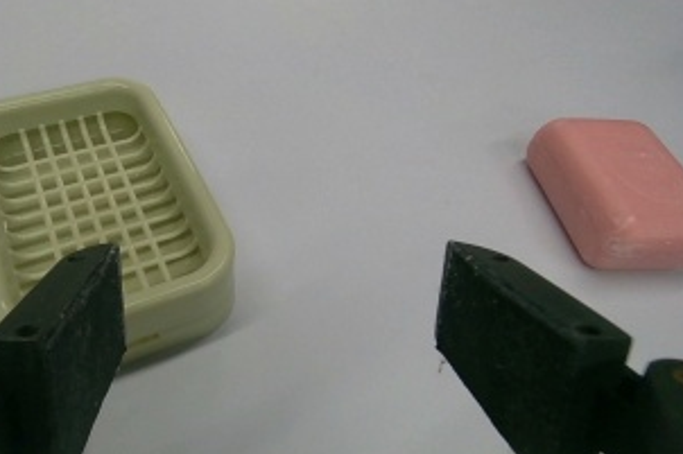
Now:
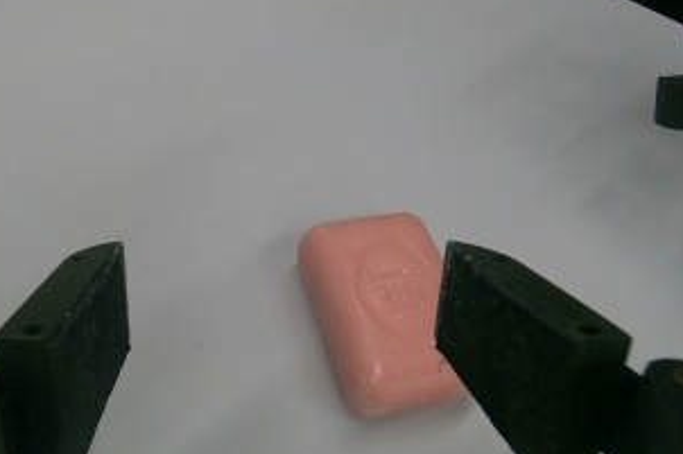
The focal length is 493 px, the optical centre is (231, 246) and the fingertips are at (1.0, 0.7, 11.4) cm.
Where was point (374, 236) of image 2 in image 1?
[609, 132]
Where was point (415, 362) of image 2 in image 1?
[666, 216]
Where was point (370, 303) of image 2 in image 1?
[617, 174]
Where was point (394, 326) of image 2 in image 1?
[643, 191]
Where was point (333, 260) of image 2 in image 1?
[577, 143]
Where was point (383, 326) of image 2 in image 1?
[632, 190]
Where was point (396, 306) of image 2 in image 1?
[640, 179]
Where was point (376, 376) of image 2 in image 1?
[629, 222]
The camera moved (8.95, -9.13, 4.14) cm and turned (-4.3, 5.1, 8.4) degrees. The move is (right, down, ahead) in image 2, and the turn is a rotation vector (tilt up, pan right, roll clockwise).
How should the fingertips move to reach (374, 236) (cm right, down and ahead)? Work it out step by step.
Same point in image 1: (609, 132)
Lens distortion: small
Corrected for the turn = (609, 132) rotated by (4.3, -5.1, -8.4) degrees = (530, 51)
Disparity in y = 51 - 236 = -185 px
Pixels from centre = 51 - 246 = -195 px
Depth = (focal length * move down - pixels from centre * move ahead) / disparity = (493 * (-9.13) - (-195) * 4.14) / (-185) = (-4501.09 - (-807.3)) / (-185) = -3693.79 / (-185) = 20.0 cm
Right of the camera = (x - centre x) * depth / focal length = (374 - 231) * 20.0 / 493 = 5.8 cm
Down from the camera = (y - centre y) * depth / focal length = (236 - 246) * 20.0 / 493 = -0.4 cm
Offset = (right, down, depth) - fingertips = (5.8, -0.4, 20.0) - (1.0, 0.7, 11.4) = (4.8, -1.1, 8.6) cm
Would closing now pinch that exact spot? no
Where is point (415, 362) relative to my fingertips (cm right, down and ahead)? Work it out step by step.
Same point in image 1: (666, 216)
Lens distortion: small
Corrected for the turn = (666, 216) rotated by (4.3, -5.1, -8.4) degrees = (587, 125)
Disparity in y = 125 - 362 = -237 px
Pixels from centre = 125 - 246 = -121 px
Depth = (focal length * move down - pixels from centre * move ahead) / disparity = (493 * (-9.13) - (-121) * 4.14) / (-237) = (-4501.09 - (-500.94)) / (-237) = -4000.15 / (-237) = 16.9 cm
Right of the camera = (x - centre x) * depth / focal length = (415 - 231) * 16.9 / 493 = 6.3 cm
Down from the camera = (y - centre y) * depth / focal length = (362 - 246) * 16.9 / 493 = 4.0 cm
Offset = (right, down, depth) - fingertips = (6.3, 4.0, 16.9) - (1.0, 0.7, 11.4) = (5.3, 3.3, 5.5) cm
Would closing now pinch that exact spot? no
